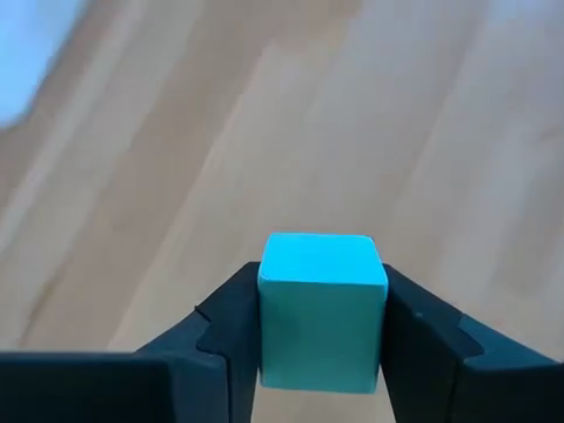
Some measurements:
Input: How far away does the teal cube sit from the point where this was shot, in inches? Roughly is fine. Leave out the unit.
Output: 3
